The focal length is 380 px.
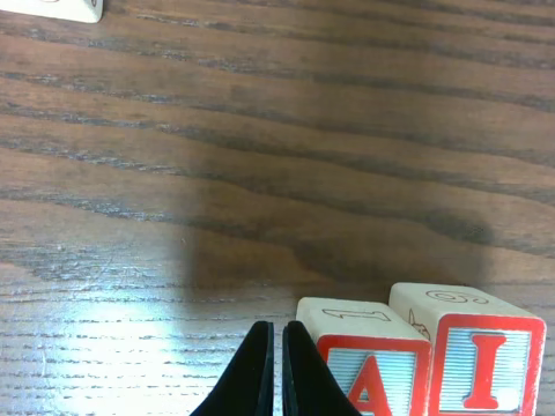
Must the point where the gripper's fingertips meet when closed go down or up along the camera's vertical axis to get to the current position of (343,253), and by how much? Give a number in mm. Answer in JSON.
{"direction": "up", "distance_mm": 19}

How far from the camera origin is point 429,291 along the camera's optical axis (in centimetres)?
11.4

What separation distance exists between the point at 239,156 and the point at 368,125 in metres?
0.04

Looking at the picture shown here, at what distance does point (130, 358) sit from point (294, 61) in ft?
0.34

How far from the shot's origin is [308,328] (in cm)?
10.0

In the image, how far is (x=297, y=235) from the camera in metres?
0.12

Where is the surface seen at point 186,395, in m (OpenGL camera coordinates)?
(-0.029, -0.059, -0.118)

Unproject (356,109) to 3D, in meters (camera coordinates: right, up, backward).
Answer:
(0.025, 0.031, -0.117)

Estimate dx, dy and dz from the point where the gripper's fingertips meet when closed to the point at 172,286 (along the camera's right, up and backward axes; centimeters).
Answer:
(-3.1, 1.0, -2.0)

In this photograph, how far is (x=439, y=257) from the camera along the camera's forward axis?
12.3cm

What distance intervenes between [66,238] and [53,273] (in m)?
0.01

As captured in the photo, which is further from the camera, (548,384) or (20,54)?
(548,384)

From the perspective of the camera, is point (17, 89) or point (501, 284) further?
point (501, 284)

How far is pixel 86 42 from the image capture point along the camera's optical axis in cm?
10.7

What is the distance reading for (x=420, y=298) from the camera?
4.18 inches

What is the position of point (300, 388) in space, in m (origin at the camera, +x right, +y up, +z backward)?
(0.004, -0.030, -0.062)

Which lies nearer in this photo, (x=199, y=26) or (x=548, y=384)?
(x=199, y=26)

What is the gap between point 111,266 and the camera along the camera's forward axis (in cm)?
11.2

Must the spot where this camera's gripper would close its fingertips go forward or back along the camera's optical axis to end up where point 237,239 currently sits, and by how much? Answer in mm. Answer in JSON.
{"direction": "forward", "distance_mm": 21}

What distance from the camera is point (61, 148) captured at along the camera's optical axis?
109 millimetres

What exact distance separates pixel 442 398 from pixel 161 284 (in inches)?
3.28

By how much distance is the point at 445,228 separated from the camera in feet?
0.40

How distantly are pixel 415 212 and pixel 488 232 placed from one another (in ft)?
0.09

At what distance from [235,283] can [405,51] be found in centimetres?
9.0

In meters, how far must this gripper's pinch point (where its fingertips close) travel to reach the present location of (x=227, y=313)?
0.03
